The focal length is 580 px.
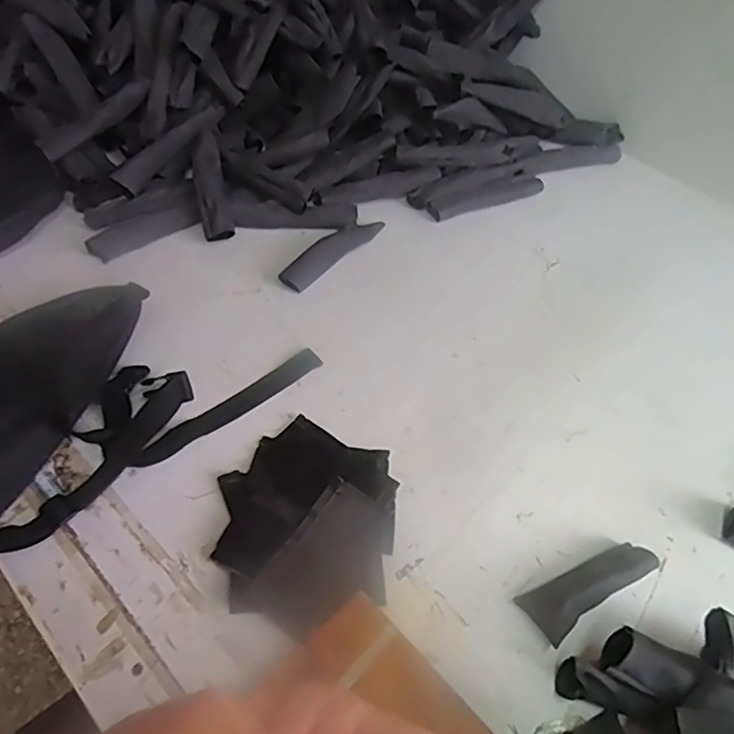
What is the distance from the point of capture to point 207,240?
0.663m

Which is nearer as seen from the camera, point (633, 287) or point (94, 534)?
point (94, 534)

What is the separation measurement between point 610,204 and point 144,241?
22.67 inches

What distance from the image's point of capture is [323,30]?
2.454 feet

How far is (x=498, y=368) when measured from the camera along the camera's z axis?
582mm

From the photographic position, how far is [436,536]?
1.566 feet

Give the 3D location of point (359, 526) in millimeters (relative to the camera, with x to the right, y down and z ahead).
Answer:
(-6, 129, 470)

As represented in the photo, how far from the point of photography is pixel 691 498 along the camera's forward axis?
510 millimetres

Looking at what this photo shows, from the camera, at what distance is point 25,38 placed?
72.7 cm

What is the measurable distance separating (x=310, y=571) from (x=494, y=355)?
0.920ft

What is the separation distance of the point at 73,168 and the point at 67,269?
0.574 ft

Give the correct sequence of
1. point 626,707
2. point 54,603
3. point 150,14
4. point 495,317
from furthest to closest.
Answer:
point 150,14 → point 495,317 → point 54,603 → point 626,707

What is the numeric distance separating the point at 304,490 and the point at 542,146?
584mm

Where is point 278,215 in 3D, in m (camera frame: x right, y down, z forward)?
(-0.105, -0.180, 0.692)

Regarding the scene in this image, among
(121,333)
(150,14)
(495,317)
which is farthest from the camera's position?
(150,14)

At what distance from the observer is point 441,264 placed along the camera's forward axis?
0.668 meters

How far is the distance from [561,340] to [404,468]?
23.2 cm

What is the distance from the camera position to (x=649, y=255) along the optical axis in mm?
707

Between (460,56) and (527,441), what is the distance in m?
0.542

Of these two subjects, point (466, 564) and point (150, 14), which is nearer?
point (466, 564)

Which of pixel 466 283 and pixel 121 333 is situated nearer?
pixel 121 333

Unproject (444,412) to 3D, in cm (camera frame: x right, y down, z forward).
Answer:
(7.3, 4.3, 55.2)

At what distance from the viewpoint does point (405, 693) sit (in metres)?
0.401
